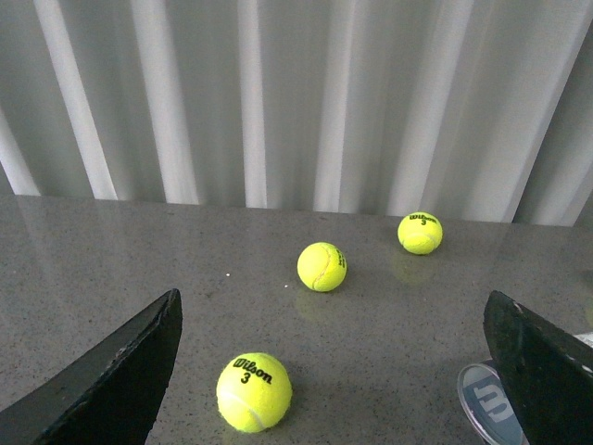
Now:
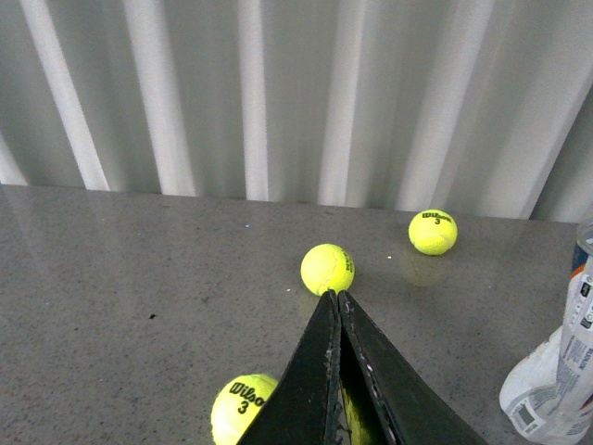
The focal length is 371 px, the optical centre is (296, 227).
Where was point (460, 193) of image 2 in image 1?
[446, 198]
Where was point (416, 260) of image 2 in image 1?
[405, 259]
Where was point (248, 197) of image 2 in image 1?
[248, 205]
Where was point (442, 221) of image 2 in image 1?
[428, 222]
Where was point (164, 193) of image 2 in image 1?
[169, 201]
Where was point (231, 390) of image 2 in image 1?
[234, 365]
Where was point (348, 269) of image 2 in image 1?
[341, 264]
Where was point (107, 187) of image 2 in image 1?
[115, 196]
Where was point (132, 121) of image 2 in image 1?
[139, 134]
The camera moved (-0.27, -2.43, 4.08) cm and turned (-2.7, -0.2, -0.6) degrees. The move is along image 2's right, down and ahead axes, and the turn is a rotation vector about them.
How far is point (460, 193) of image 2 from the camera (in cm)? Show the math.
Match in image 1: (446, 198)
Lens distortion: small
With the camera's turn undone = (446, 198) rotated by (2.7, 0.2, 0.6) degrees = (449, 182)
Shift in x = 449 - 460 = -11 px
Pixels from centre = 449 - 296 = 153 px
Depth = (focal length · move right - pixels from centre · move ahead) / shift = (371 · (-0.27) - 153 · 4.08) / (-11) = (-100.17 - 624.24) / (-11) = -724.41 / (-11) = 65.9 cm
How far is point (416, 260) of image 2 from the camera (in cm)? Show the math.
Match in image 1: (405, 259)
Lens distortion: small
With the camera's turn undone = (405, 259) rotated by (2.7, 0.2, 0.6) degrees = (406, 243)
Shift in y = 243 - 260 = -17 px
Pixels from centre = 243 - 227 = 16 px
Depth = (focal length · move down - pixels from centre · move ahead) / shift = (371 · (-2.43) - 16 · 4.08) / (-17) = (-901.53 - 65.28) / (-17) = -966.81 / (-17) = 56.9 cm
